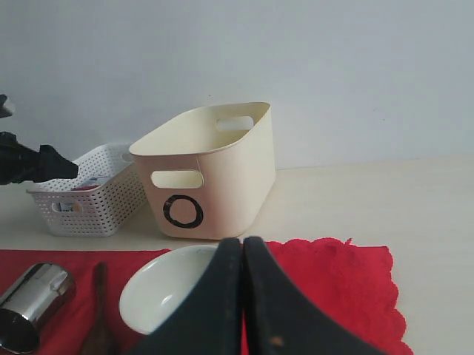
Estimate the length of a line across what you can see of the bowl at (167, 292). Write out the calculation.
Actual span ≈ 9.6 cm
Edges: (126, 325), (194, 245)
Span in the image = √((194 - 126)² + (325 - 245)²) = 105 px
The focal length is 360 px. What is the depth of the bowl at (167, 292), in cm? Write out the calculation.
Depth = focal length · actual span / span in the image = 360 · 9.6 / 105 = 32.9 cm
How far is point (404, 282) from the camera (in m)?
0.36
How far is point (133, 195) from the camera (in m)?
0.57
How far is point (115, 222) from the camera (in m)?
0.53
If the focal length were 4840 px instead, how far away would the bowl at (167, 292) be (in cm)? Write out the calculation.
Depth = focal length · actual span / span in the image = 4840 · 9.6 / 105 = 442.5 cm
